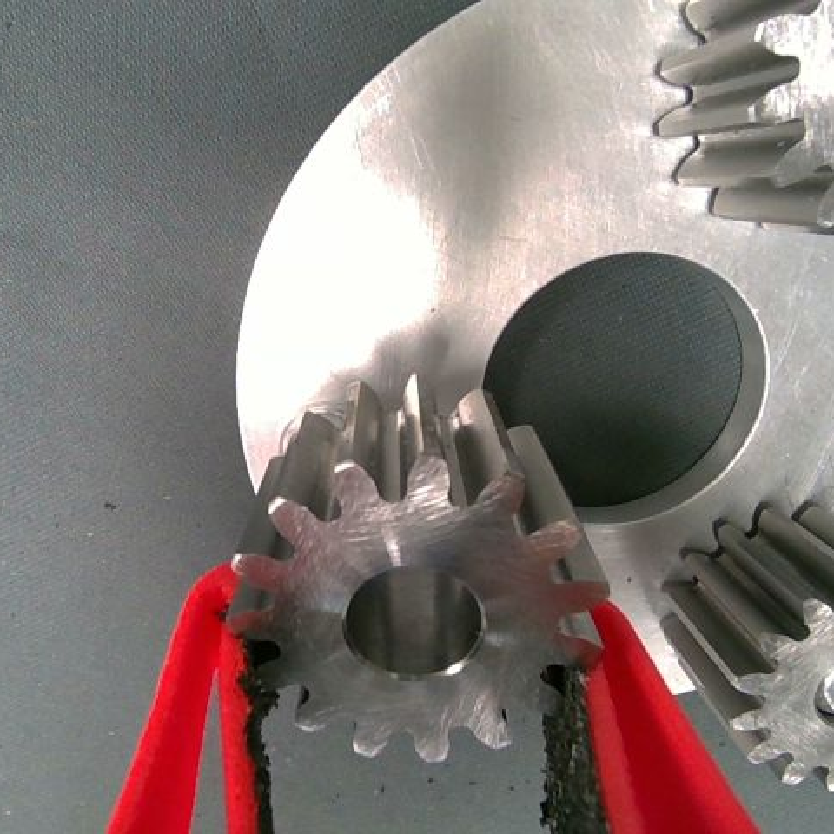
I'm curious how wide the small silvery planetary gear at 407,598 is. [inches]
1.5 in.
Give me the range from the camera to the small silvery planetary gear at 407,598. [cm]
7.8 cm.
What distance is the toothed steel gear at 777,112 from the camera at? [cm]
7.9 cm.
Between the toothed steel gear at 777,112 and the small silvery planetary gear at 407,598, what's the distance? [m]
0.072 m.
